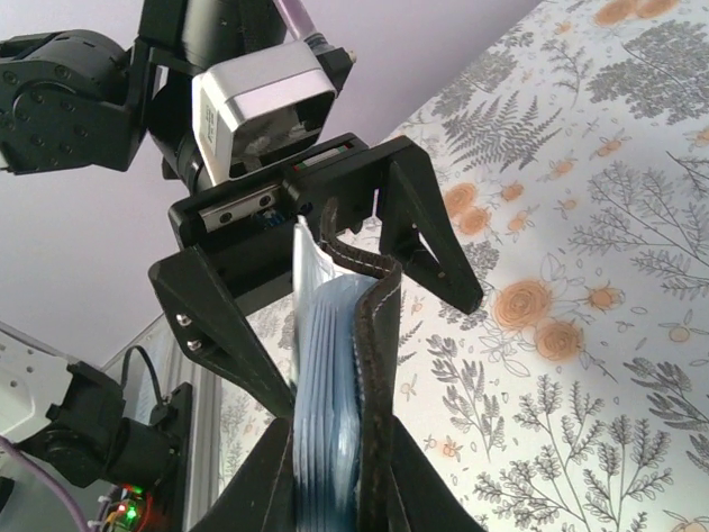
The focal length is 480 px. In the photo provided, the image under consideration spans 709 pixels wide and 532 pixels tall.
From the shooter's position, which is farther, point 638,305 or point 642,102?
point 642,102

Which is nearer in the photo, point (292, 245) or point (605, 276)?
point (292, 245)

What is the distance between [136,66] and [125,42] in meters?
0.372

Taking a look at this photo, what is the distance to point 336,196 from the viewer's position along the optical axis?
0.226 metres

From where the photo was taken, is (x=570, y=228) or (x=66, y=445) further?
(x=66, y=445)

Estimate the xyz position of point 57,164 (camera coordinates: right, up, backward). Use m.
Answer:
(-0.159, 0.054, -0.250)

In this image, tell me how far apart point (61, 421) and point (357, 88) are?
0.496 m

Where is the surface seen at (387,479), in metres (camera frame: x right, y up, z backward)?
(0.004, -0.028, -0.064)

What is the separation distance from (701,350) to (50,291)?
782 millimetres

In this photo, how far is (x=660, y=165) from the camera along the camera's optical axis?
1.106 feet

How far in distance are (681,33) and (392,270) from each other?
43.4 cm

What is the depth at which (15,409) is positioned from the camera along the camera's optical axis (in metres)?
0.382

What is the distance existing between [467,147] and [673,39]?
183 mm

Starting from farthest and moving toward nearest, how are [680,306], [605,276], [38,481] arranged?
[38,481] > [605,276] > [680,306]

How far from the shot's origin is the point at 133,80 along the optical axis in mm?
237

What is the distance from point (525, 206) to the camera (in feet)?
1.301

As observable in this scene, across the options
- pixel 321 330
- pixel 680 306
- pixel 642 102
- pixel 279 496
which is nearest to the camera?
pixel 279 496

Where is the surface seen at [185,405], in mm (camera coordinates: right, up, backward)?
(-194, -160, -544)

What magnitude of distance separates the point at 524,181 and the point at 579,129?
0.060 m

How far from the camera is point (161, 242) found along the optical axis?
698 millimetres

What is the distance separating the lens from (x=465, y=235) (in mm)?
422

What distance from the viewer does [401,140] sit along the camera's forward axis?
23.8 centimetres

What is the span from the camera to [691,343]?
0.857 feet
